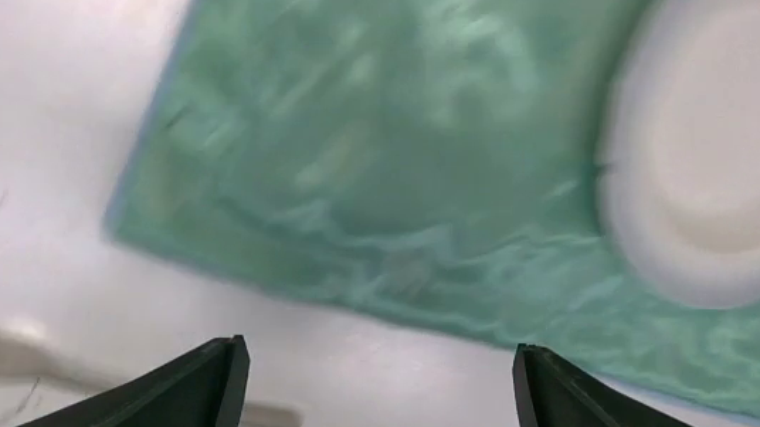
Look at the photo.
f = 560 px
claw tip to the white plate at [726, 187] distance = 27.2 cm
